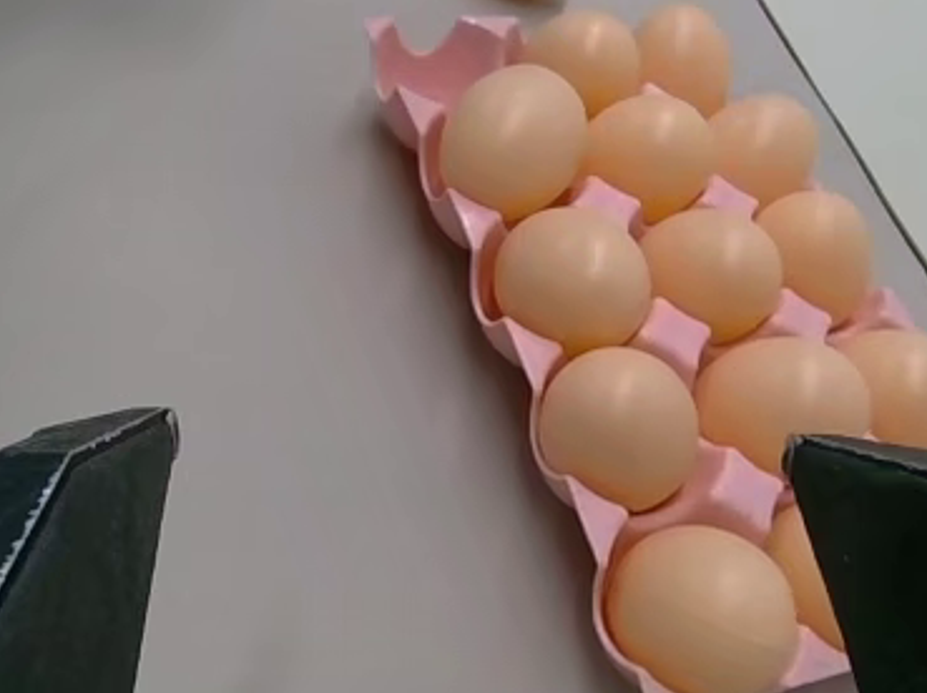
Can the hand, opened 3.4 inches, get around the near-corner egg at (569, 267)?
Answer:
Yes
